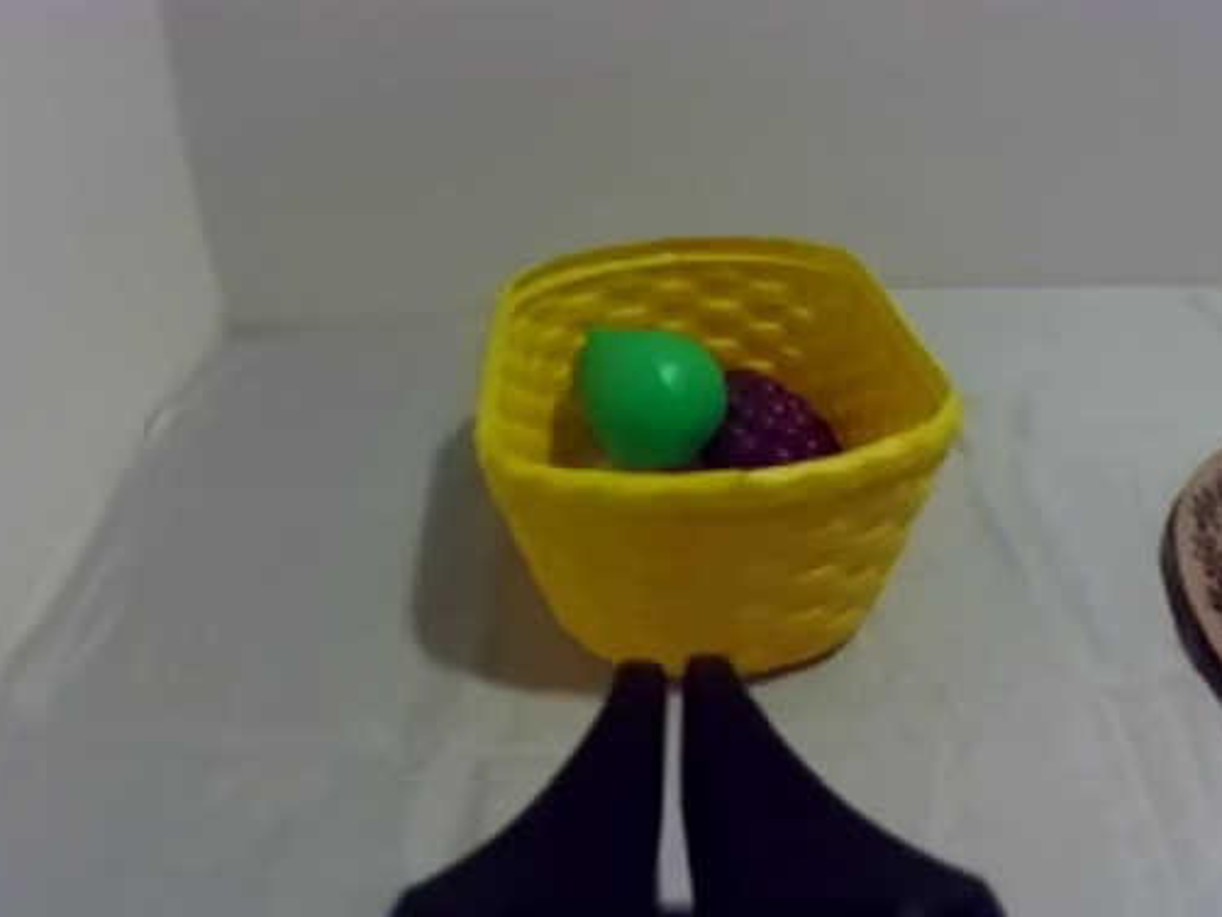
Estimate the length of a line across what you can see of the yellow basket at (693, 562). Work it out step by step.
Real size ≈ 16.7 cm
Edge pixels: (479, 456), (942, 456)
Size in pixels = 942 - 479 = 463 px
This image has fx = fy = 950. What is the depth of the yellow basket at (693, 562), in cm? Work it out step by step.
Distance = focal length × real size / size in pixels = 950 × 16.7 / 463 = 34.3 cm
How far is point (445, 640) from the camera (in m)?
0.414
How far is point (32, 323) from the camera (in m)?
0.455
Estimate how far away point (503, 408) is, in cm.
39.0
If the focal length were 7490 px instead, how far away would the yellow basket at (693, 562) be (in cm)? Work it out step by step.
Distance = focal length × real size / size in pixels = 7490 × 16.7 / 463 = 270.2 cm
